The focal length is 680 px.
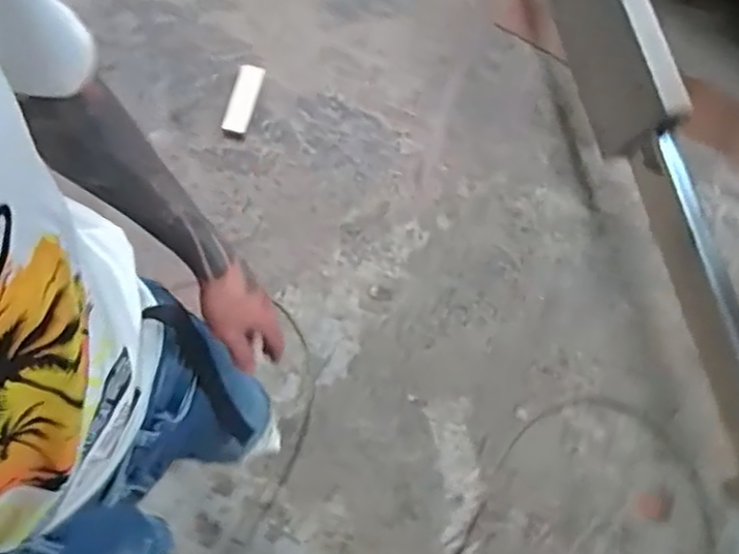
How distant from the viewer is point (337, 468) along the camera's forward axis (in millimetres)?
1396

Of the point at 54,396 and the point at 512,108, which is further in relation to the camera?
the point at 512,108

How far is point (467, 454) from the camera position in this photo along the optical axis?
143.8 cm

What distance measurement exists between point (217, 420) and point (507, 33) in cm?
148.2

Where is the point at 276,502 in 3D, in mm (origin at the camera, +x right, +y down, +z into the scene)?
(-182, 445, 1333)

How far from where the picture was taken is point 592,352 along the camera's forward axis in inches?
58.87

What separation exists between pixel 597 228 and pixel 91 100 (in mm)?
1320

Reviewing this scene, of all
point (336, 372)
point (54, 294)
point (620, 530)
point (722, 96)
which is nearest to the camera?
point (54, 294)

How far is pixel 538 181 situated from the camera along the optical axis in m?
1.638

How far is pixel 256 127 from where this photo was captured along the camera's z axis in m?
1.566

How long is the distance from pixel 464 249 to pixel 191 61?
79.1 centimetres

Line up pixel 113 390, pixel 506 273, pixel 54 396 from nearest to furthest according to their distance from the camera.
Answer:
1. pixel 54 396
2. pixel 113 390
3. pixel 506 273

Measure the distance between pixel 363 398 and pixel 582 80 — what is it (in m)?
0.949

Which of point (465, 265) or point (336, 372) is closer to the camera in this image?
point (336, 372)

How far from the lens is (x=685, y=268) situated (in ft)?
4.787

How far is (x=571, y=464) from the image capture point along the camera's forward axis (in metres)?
1.423

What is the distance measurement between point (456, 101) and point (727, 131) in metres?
0.849

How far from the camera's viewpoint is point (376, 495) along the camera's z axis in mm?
1367

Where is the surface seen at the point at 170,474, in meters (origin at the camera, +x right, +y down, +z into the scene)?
(-0.400, 0.398, 1.359)

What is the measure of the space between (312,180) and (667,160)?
2.470ft

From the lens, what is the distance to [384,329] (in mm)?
1511

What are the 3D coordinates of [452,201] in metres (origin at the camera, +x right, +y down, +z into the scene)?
(0.201, -0.183, 1.632)

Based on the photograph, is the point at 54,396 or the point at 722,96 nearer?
the point at 54,396
